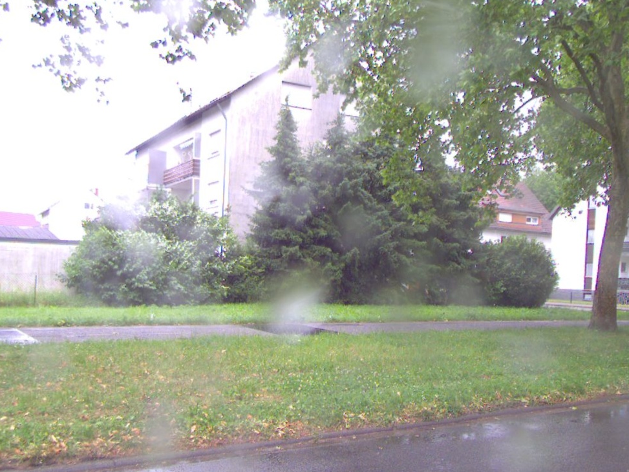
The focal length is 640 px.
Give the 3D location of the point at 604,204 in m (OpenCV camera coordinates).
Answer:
(7.23, -0.73, 16.80)

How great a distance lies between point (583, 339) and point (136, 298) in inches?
639

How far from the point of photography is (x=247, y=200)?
34623 mm

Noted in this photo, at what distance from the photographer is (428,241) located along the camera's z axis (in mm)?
33828

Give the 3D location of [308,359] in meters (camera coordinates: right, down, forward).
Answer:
(-0.09, 1.73, 9.23)

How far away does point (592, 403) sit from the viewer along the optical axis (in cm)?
855

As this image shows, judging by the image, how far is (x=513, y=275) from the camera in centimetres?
3554

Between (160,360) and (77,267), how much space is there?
1675 centimetres

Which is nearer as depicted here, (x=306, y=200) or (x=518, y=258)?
(x=306, y=200)

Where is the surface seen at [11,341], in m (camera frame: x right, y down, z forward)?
(-4.57, 1.52, 9.17)

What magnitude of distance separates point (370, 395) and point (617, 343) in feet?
28.2

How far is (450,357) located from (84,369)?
5579 millimetres

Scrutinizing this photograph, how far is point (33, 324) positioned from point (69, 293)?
1153 cm

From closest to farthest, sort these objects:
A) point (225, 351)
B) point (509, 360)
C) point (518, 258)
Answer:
point (225, 351)
point (509, 360)
point (518, 258)

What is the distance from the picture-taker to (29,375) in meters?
6.85

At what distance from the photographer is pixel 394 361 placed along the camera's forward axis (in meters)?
9.49

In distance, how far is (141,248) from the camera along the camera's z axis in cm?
2376

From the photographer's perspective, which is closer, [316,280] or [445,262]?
[316,280]

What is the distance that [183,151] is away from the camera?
43158 mm

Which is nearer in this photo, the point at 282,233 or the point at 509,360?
the point at 509,360

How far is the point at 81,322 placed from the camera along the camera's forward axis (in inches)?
505

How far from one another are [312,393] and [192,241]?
19.8 metres

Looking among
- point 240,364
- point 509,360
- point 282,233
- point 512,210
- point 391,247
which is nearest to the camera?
point 240,364
